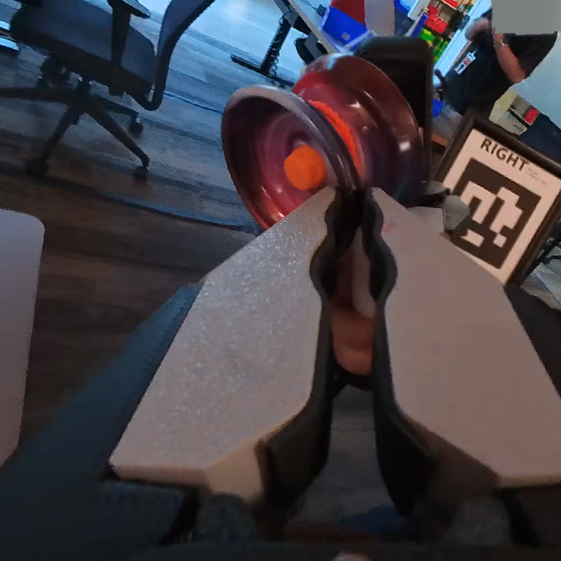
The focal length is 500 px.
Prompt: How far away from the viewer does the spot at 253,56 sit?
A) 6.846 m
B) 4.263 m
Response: B

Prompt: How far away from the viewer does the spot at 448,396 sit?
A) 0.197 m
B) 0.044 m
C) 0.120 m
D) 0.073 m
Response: D

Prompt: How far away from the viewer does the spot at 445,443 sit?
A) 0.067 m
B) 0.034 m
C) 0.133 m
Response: A

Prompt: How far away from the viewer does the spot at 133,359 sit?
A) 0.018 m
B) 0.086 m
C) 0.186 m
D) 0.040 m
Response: B

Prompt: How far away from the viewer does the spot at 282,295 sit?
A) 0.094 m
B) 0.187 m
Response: A

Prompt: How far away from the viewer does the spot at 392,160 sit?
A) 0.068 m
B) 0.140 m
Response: B

